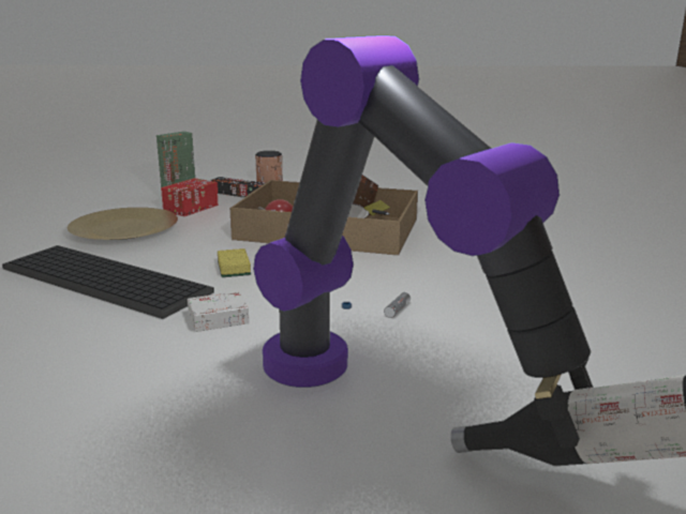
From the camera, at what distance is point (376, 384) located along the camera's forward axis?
36.98 inches

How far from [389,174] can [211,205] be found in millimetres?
615

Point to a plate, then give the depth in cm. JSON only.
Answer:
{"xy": [122, 223], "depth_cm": 160.4}

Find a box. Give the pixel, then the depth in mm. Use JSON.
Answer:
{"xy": [176, 157], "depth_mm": 1763}

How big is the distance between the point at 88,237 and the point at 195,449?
81.9cm

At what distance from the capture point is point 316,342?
0.937m

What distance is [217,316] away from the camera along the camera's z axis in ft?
3.578

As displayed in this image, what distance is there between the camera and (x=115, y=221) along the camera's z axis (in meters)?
1.620

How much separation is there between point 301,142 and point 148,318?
60.11 inches

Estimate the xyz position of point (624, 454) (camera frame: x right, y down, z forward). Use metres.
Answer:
(0.275, 0.194, 0.658)

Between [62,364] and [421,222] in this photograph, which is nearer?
[62,364]

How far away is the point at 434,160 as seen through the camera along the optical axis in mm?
675

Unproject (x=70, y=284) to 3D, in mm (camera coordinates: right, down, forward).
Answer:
(-501, 50, 1233)

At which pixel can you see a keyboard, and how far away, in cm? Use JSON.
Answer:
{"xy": [109, 281], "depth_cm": 123.9}

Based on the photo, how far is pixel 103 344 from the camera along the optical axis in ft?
3.434

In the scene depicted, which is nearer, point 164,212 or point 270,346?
point 270,346

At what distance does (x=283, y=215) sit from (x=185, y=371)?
554 millimetres

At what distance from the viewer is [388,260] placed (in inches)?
54.79

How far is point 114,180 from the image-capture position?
6.573 ft

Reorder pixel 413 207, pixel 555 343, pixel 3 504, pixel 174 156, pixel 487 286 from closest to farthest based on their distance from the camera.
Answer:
pixel 555 343
pixel 3 504
pixel 487 286
pixel 413 207
pixel 174 156
